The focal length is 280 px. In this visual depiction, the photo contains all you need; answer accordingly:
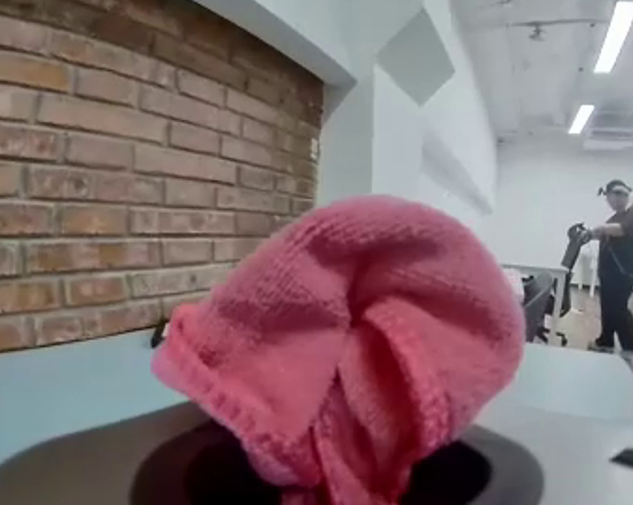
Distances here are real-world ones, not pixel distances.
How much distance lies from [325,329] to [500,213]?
5.539 m

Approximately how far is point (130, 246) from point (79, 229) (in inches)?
3.61

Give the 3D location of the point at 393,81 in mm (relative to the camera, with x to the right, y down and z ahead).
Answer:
(247, -547, 807)

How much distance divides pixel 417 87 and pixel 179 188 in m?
0.871

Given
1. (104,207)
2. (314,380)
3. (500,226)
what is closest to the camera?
(314,380)

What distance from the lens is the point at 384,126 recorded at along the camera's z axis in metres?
0.768

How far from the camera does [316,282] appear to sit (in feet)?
0.221

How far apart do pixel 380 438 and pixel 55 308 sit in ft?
1.695

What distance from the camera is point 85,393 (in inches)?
10.35

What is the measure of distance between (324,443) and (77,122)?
0.541 metres

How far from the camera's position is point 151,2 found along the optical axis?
0.386 metres

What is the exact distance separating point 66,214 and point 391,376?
510mm

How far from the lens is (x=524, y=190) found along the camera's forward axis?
423.0cm

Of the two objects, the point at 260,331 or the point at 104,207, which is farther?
the point at 104,207

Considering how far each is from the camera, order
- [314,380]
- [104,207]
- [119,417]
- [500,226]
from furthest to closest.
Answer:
1. [500,226]
2. [104,207]
3. [119,417]
4. [314,380]

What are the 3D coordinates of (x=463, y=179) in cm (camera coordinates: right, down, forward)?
(123.0, -61.3, 218.6)

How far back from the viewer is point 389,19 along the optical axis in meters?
0.654

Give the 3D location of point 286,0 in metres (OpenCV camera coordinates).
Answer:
(-0.065, -0.549, 0.491)

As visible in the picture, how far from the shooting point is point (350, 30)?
691 millimetres

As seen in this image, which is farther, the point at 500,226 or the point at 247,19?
the point at 500,226

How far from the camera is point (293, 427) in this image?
6.4cm

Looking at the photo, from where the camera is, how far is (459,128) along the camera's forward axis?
1.739m

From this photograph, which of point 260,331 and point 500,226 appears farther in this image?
point 500,226
